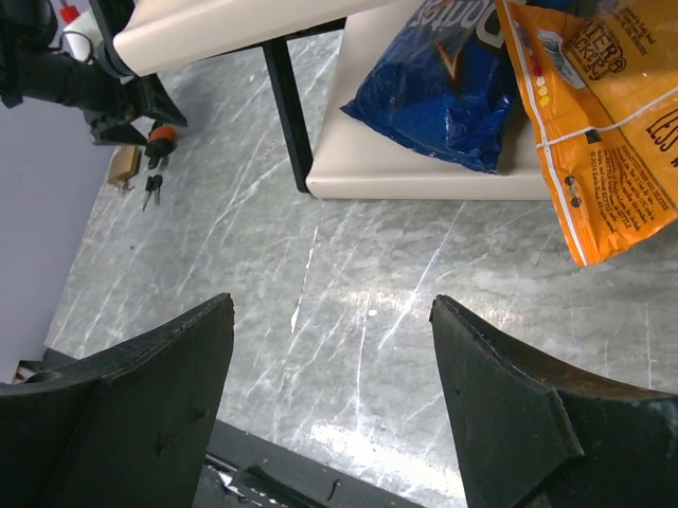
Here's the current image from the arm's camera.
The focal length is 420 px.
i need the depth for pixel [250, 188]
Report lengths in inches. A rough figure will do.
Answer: 20 in from the camera.
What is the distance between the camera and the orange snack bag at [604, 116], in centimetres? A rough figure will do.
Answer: Looks like 25 cm.
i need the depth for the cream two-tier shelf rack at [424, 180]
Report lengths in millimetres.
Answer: About 352 mm.
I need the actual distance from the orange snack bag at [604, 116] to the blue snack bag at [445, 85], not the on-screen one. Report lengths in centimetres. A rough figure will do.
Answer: The distance is about 11 cm.
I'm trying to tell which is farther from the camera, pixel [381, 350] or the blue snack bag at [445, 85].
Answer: The more distant is pixel [381, 350].
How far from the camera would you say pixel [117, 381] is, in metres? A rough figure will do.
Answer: Somewhere near 0.08 m.
